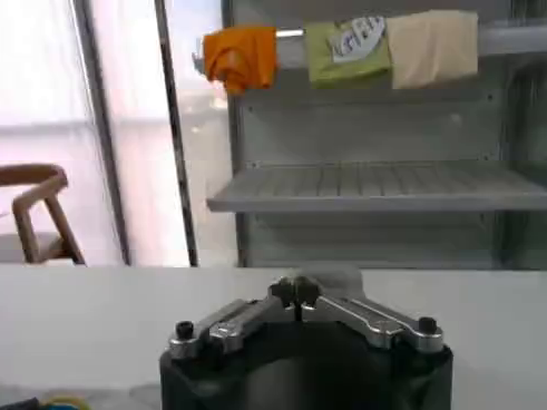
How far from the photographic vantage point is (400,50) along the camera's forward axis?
0.832 m

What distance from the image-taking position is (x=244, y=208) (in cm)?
99.7

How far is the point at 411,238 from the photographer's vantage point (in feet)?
4.248

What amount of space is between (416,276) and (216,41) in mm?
755

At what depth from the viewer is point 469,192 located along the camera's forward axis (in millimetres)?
909

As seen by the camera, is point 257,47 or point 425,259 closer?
point 257,47

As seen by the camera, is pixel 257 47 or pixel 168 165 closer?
pixel 257 47

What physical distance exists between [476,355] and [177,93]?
0.795 meters

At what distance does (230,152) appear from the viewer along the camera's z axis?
1.363 meters

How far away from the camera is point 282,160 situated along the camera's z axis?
4.398 ft

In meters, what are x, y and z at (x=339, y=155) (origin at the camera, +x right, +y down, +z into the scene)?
(0.232, -0.174, 1.296)

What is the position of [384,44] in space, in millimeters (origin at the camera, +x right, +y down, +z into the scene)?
(255, -366, 837)

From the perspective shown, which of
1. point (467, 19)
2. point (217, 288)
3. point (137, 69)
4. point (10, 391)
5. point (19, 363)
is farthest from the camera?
point (137, 69)

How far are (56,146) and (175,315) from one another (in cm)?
176.6

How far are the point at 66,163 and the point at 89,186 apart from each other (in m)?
0.158

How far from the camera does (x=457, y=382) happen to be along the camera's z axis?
256 mm

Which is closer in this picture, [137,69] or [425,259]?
[425,259]

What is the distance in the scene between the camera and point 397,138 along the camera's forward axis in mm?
1242

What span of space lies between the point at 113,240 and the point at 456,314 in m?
1.821

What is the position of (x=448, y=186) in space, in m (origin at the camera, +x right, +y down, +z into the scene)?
(0.463, -0.048, 0.960)

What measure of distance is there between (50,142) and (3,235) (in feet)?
1.575

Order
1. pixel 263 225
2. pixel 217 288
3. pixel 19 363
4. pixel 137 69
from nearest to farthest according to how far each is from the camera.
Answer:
pixel 19 363, pixel 217 288, pixel 263 225, pixel 137 69

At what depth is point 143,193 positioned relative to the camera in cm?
175.4
